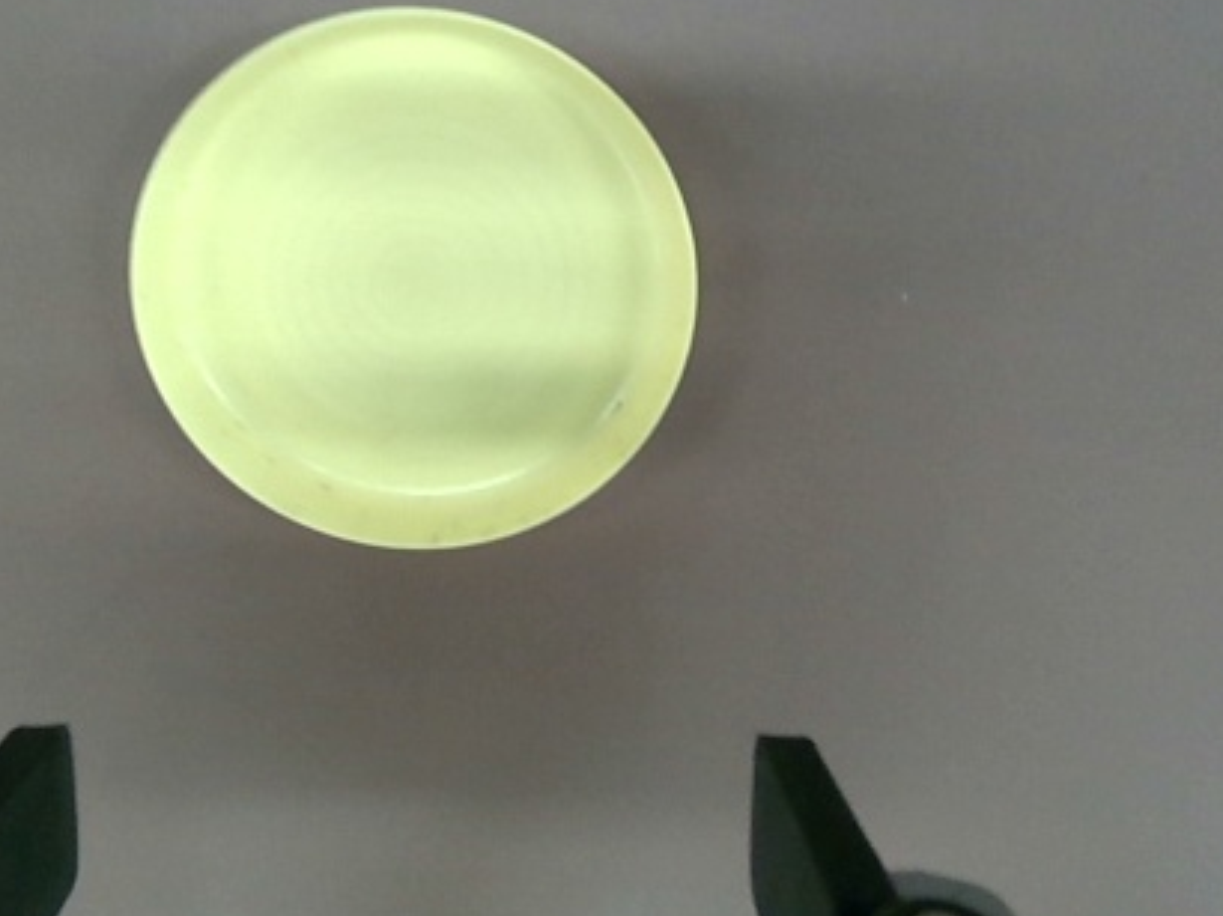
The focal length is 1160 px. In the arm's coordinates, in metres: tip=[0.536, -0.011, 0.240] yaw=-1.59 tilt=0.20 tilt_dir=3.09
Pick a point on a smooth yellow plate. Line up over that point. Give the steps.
Smooth yellow plate: pixel (410, 278)
Going straight down, the gripper lands at: (464, 289)
Offset right in the picture ≈ -0.018 m
Offset up in the picture ≈ 0.004 m
Picture right, in the arm's axes = (cos(yaw), sin(yaw)) = (cos(-1.59), sin(-1.59)) = (-0.019, -1.000)
Picture up, in the arm's axes = (-sin(yaw), cos(yaw)) = (1.000, -0.019)
Move = offset right · picture right + offset up · picture up = -0.018 · (-0.019, -1.000) + 0.004 · (1.000, -0.019) = (0.004, 0.018) m
Target = tip + move = (0.536, -0.011) + (0.004, 0.018) = (0.540, 0.007) m
Length of the move = √(0.004² + 0.018²) = 0.018 m
Lined up before moving (within 0.02 m)? 0.018 < 0.02, so yes
